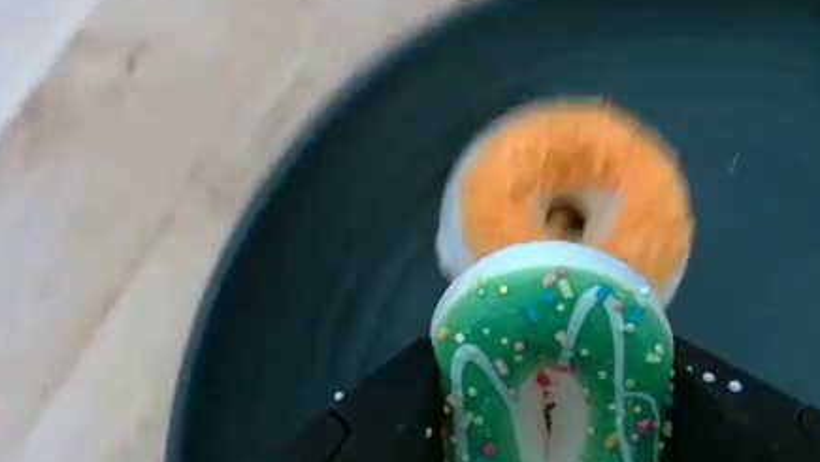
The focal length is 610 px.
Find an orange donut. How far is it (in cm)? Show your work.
Pixel: (566, 176)
Endpoints: (452, 180), (690, 205)
Size in pixels = sqrt((690 - 452)^2 + (205 - 180)^2) = 239 px
Physical size ≈ 4.6 cm
Distance from the camera = focal length * physical size / size in pixels = 610 * 4.6 / 239 = 11.7 cm
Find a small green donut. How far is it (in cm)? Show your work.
Pixel: (549, 327)
Endpoints: (445, 406), (666, 406)
Size in pixels = 666 - 445 = 221 px
Physical size ≈ 3.2 cm
Distance from the camera = focal length * physical size / size in pixels = 610 * 3.2 / 221 = 8.8 cm
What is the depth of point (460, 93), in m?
0.12
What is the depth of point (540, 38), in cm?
12.4
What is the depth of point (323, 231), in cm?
11.5
